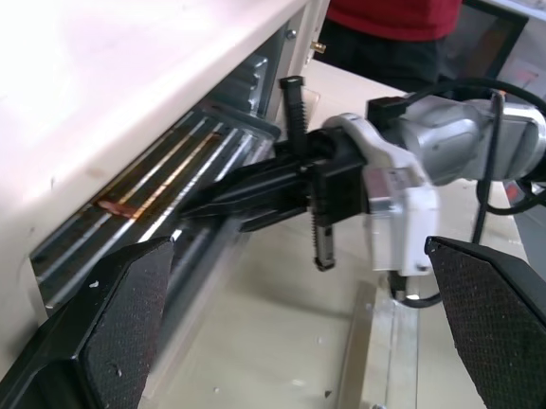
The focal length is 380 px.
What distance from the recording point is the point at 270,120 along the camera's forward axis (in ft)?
0.997

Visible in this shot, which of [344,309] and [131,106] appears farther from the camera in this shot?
[344,309]

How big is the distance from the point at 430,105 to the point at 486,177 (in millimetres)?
58

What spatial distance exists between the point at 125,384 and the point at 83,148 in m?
0.048

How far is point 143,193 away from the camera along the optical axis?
0.212 metres

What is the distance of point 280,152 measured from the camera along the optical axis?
232 millimetres

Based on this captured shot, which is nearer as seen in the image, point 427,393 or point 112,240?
point 112,240

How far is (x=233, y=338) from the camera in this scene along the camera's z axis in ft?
0.792

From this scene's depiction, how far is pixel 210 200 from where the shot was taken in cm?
19.8

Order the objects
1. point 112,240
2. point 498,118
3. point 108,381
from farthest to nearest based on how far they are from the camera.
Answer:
point 498,118
point 112,240
point 108,381

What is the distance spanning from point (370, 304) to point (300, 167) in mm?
141

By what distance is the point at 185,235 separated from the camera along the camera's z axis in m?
0.200

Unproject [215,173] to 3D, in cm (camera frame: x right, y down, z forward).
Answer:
(-3.7, -2.0, 24.1)

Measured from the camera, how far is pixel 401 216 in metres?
0.162

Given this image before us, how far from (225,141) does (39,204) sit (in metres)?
0.211

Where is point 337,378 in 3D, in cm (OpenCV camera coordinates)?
(4.2, 11.4, 24.0)

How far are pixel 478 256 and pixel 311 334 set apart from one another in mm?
195

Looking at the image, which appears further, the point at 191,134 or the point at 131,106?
the point at 191,134

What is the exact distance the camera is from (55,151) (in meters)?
0.074

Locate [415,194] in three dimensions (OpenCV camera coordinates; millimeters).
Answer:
(61, -4, 160)

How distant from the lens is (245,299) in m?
0.265

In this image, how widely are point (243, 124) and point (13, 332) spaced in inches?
9.52

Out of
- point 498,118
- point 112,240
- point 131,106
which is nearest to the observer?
point 131,106
